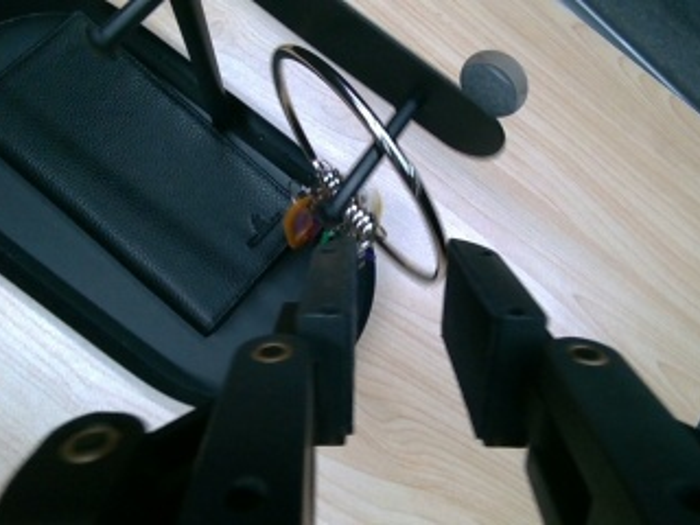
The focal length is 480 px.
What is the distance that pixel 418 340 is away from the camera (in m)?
0.301

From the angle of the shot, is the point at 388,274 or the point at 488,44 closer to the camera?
the point at 388,274

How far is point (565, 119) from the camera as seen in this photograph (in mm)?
332

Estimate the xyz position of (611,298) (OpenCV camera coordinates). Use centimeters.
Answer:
(17.9, 2.5, 31.9)

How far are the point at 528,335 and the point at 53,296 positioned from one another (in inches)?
11.21

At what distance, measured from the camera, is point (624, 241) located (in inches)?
12.81

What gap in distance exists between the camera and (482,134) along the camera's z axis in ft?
0.402

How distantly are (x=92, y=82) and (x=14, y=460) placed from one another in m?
0.217

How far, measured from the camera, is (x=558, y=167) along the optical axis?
0.327 m

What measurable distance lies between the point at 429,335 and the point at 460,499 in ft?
0.336

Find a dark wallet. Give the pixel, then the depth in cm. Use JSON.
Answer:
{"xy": [130, 165], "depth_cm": 26.9}

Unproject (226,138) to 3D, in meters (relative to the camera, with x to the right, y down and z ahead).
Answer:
(-0.072, -0.072, 0.280)

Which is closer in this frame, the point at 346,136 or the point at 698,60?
the point at 346,136

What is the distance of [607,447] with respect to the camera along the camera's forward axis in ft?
0.174

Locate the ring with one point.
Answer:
(359,154)

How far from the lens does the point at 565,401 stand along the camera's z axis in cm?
6.4

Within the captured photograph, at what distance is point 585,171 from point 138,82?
11.58 inches

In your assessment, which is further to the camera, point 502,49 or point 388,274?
point 502,49

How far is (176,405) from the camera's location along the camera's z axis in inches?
11.00
